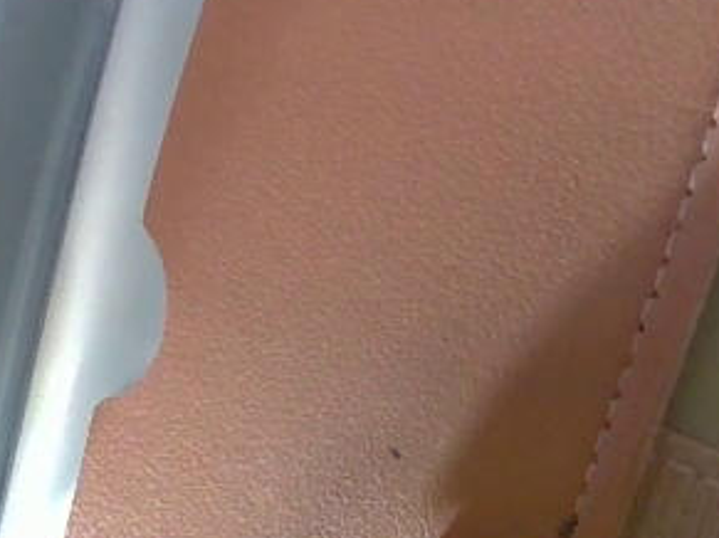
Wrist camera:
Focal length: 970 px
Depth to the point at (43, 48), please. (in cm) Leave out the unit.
10.9
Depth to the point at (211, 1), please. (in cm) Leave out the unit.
10.6
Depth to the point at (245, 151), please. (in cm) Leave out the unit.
10.4
